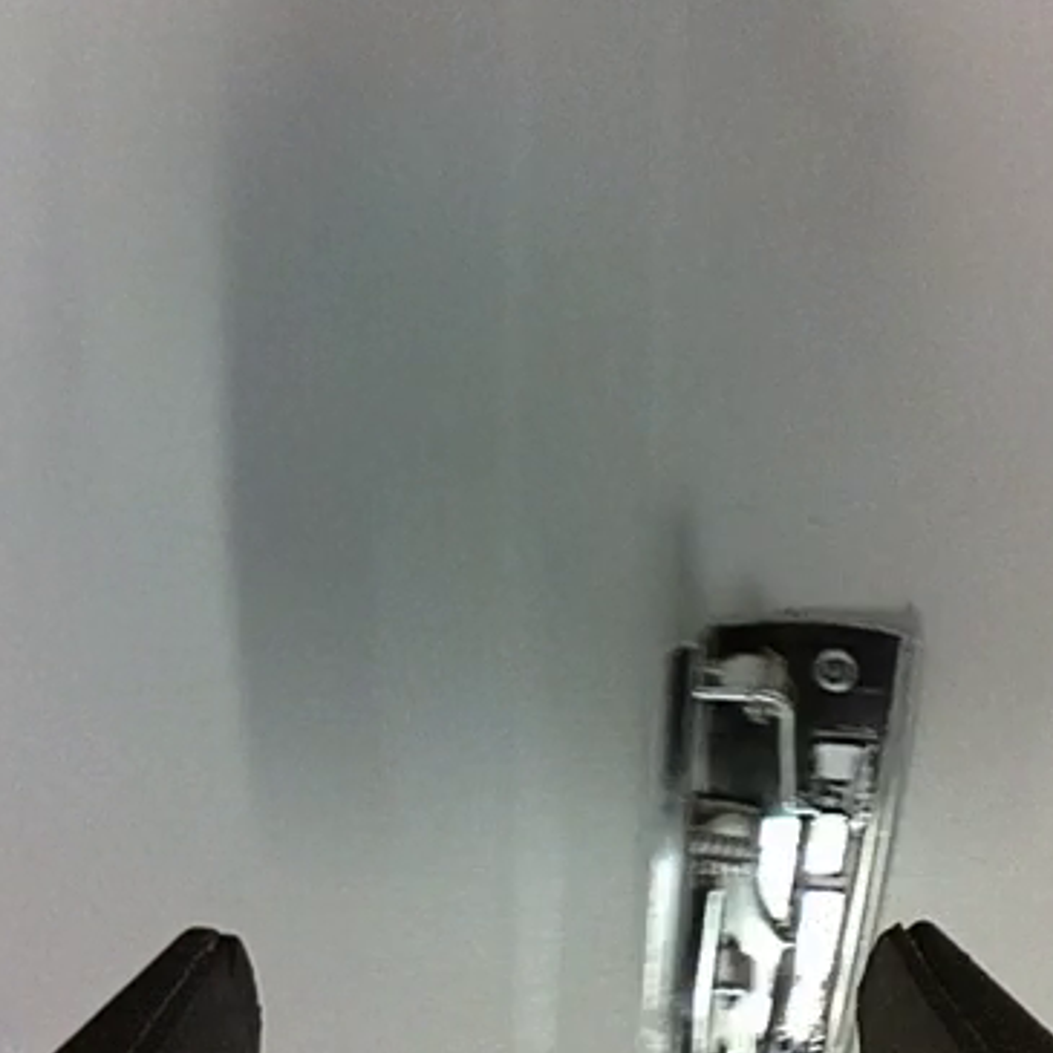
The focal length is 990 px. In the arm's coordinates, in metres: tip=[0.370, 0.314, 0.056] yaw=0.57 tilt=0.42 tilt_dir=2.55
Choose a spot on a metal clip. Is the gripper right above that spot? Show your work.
Metal clip: at (791, 708)
Where the gripper would land: (626, 784)
Gap right in the picture ≈ 0.025 m
Gap up in the picture ≈ 0.013 m
Picture right, in the arm's axes = (cos(yaw), sin(yaw)) = (cos(0.57), sin(0.57)) = (0.842, 0.540)
Picture up, in the arm's axes = (-sin(yaw), cos(yaw)) = (-0.540, 0.842)
Move = gap right * picture right + gap up * picture up = 0.025 * (0.842, 0.540) + 0.013 * (-0.540, 0.842) = (0.014, 0.024) m
New position = tip + move = (0.370, 0.314) + (0.014, 0.024) = (0.384, 0.338) m
Length of the move = sqrt(0.014^2 + 0.024^2) = 0.028 m
Lined up (within 0.02 m)? 0.028 >= 0.02, so no
